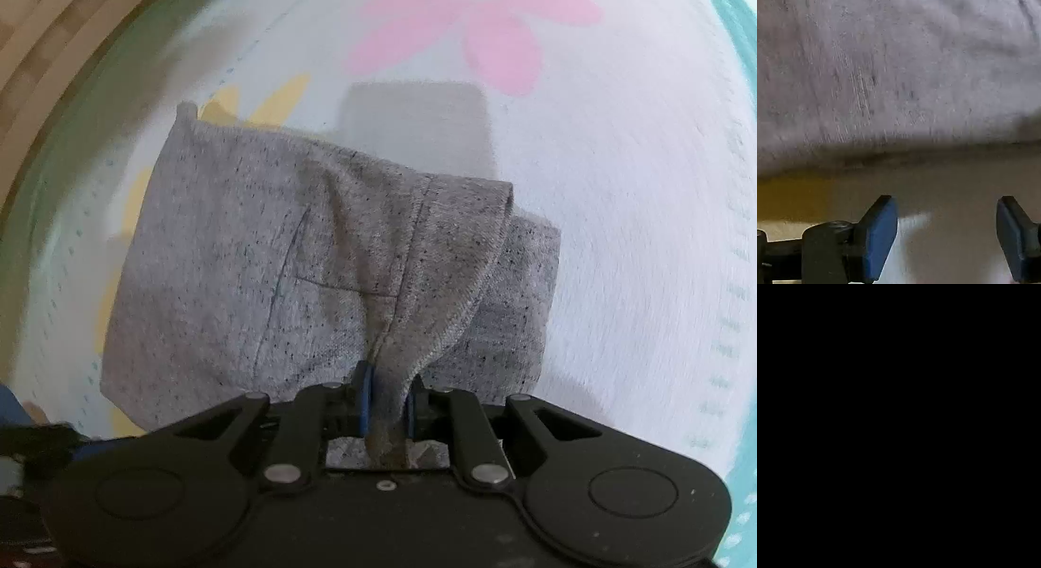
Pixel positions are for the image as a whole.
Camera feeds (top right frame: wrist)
Query: How far into the scene is pixel <779, 204>, counting from the camera (centimeters)? Return JSON.
Result: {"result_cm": 17.8}
Query: Camera distance of pixel <977, 226> (centimeters)? Return JSON.
Result: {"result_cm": 20.8}
Query: Between pixel <761, 23> and pixel <855, 207>, which is further from where the shot was taken? Return JSON.
Result: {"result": "pixel <855, 207>"}
Query: Find the depth of pixel <817, 209>. [centimeters] Return JSON.
Result: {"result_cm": 18.3}
